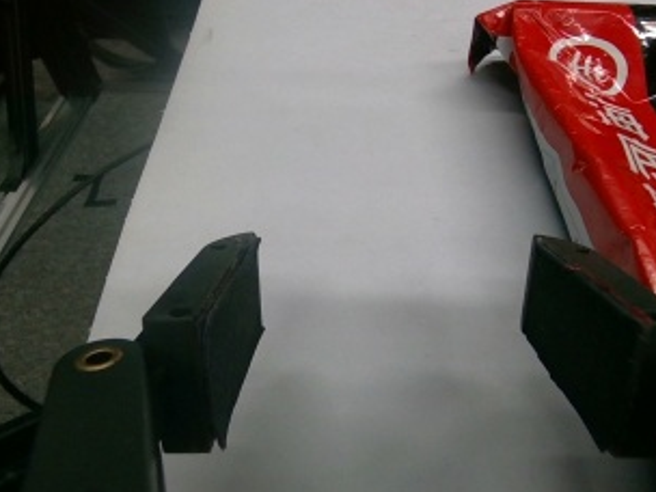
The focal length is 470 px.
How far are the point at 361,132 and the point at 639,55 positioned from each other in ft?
0.326

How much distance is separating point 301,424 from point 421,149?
0.341 feet

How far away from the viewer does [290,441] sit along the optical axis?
0.111m

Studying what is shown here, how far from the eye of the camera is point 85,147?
109.0 centimetres

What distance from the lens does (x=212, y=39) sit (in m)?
0.218

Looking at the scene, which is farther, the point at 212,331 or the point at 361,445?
the point at 361,445

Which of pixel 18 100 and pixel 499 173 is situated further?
pixel 18 100

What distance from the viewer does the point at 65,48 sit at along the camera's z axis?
3.747 ft

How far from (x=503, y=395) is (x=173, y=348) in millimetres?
83

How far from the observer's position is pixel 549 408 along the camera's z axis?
112 mm

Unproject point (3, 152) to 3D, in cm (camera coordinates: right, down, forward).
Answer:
(-73.3, -21.2, 108.2)

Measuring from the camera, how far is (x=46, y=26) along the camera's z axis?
43.60 inches

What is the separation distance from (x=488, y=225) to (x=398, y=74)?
0.282 feet

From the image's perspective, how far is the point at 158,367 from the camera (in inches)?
2.84

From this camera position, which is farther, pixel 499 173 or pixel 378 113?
pixel 378 113

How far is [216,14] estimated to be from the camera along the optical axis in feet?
0.764

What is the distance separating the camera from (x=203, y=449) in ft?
0.245

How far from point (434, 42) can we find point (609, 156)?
11.7 centimetres

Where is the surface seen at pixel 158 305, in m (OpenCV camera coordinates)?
(-0.027, 0.009, 0.075)

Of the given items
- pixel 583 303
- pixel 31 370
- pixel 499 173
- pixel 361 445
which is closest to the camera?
pixel 583 303

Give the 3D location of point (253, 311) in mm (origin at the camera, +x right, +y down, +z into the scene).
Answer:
(-15, 13, 97)

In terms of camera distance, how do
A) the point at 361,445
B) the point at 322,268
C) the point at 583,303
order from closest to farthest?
the point at 583,303, the point at 361,445, the point at 322,268
